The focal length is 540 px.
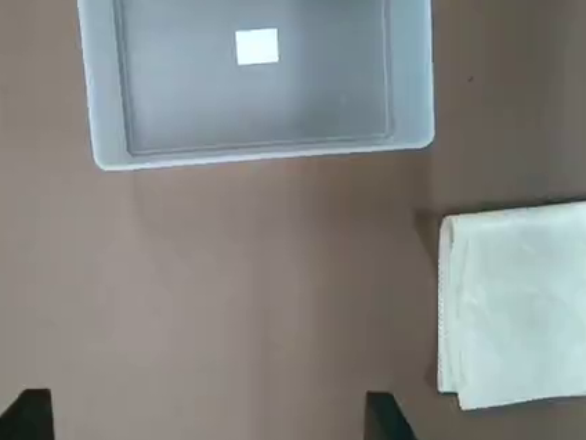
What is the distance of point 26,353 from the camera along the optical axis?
60.4 cm

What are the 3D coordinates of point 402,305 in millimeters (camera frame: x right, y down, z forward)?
(126, 100, 640)

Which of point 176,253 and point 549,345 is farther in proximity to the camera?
point 549,345

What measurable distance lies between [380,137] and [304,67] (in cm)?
11.6

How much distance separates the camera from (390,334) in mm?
643

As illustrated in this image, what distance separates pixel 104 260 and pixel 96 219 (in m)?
0.049

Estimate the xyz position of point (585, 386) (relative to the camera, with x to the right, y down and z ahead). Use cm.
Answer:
(34.1, 19.6, 65.8)

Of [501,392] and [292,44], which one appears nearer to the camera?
[292,44]

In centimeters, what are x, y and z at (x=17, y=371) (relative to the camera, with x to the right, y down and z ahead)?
(-32.8, 18.0, 60.5)

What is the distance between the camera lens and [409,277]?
63.7 cm

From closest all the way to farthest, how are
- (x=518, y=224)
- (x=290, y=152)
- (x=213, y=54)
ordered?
(x=290, y=152) → (x=213, y=54) → (x=518, y=224)

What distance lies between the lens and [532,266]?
0.634 m

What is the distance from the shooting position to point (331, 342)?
2.090 feet

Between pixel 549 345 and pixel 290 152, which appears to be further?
pixel 549 345

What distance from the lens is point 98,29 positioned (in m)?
0.516

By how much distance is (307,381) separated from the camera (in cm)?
64.0

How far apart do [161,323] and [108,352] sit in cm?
7.2

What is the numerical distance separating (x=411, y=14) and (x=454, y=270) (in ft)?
0.926

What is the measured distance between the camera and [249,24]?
1.933 ft

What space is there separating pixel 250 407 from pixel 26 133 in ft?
1.347

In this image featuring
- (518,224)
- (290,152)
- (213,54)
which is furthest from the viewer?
(518,224)

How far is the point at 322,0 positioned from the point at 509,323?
42.1 cm

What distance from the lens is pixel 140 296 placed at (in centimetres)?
60.9
